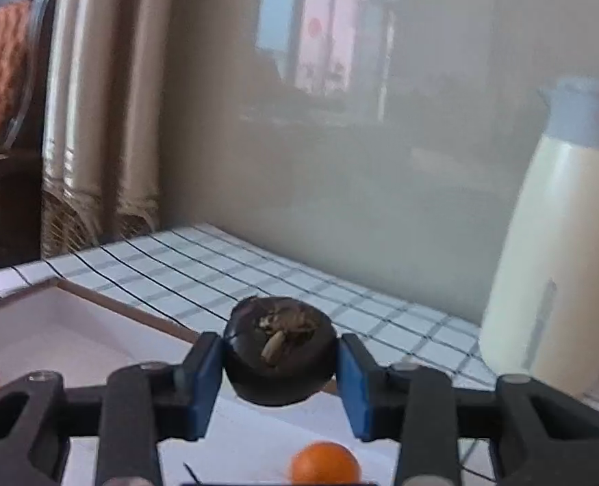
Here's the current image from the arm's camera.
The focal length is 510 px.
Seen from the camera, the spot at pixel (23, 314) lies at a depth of 37.2 centimeters.
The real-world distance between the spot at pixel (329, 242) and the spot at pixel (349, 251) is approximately 3.1 centimeters.
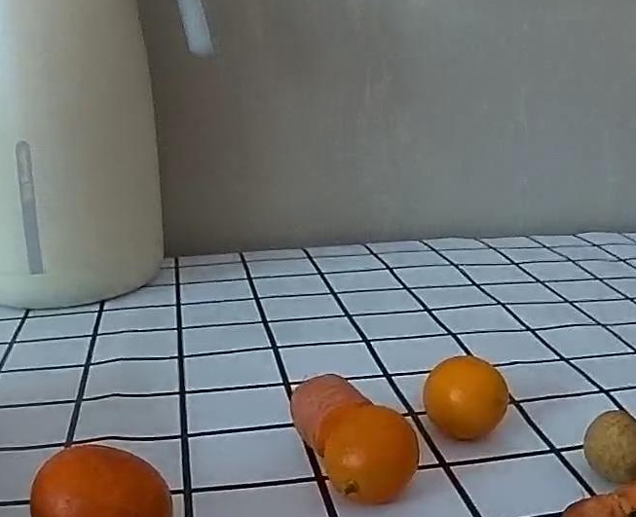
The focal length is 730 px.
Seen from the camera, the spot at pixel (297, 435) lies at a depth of 28.6 centimeters.
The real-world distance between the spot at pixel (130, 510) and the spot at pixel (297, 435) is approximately 10.6 centimeters.
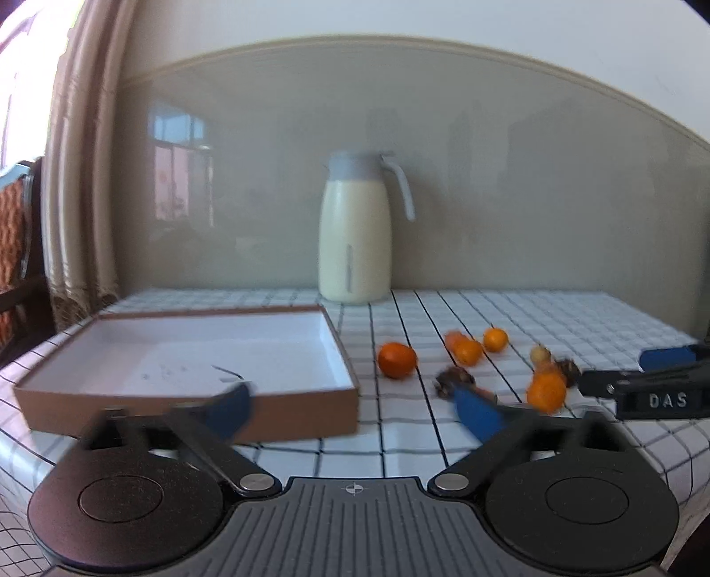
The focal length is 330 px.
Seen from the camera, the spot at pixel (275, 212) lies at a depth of 66.9 centimeters.
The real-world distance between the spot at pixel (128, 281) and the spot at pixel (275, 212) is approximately 43.7 centimeters.
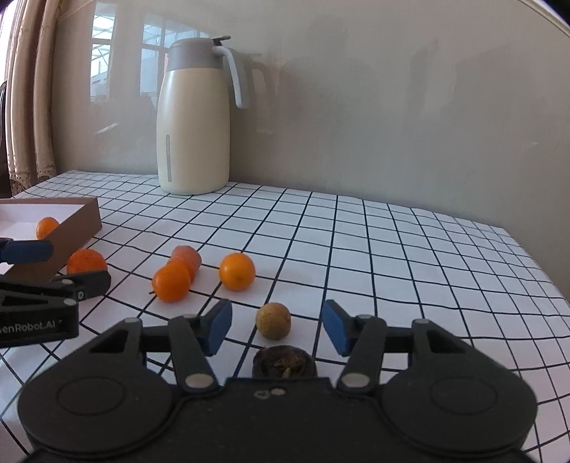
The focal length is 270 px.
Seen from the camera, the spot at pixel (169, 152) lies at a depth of 39.5 centimeters.
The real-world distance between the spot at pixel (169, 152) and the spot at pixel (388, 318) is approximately 39.6 centimeters.
